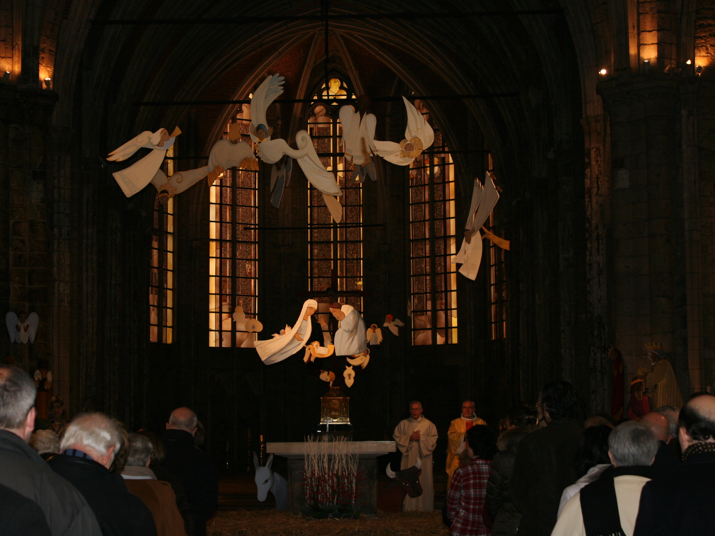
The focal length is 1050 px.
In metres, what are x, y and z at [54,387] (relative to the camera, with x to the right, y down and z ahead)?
(-4.42, 1.75, 15.24)

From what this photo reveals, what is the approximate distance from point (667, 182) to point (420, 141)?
2.98 metres

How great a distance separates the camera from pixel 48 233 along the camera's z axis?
1323 centimetres

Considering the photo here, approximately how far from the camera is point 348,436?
13.8 meters

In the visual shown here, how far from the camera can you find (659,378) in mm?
11683

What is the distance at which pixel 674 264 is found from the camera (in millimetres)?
12431

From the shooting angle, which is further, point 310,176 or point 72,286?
point 72,286

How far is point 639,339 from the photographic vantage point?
40.3 ft

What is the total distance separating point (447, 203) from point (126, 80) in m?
8.95

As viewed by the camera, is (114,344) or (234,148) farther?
(114,344)

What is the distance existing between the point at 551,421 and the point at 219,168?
8.37 metres

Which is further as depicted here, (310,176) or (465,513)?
(310,176)

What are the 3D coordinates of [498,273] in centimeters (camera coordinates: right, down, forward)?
(325, 13, 2411)

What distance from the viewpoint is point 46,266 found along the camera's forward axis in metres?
13.2

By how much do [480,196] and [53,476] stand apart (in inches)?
434

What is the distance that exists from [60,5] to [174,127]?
10286mm

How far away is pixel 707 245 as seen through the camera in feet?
44.5

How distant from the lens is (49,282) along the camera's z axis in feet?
43.9

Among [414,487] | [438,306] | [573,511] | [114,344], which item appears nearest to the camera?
[573,511]

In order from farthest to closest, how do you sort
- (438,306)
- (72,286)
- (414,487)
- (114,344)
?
1. (438,306)
2. (114,344)
3. (72,286)
4. (414,487)

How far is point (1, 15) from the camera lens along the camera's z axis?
44.3 ft

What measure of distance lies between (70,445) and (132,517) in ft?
1.15

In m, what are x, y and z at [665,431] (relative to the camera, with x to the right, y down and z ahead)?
(1.46, 0.78, 4.99)
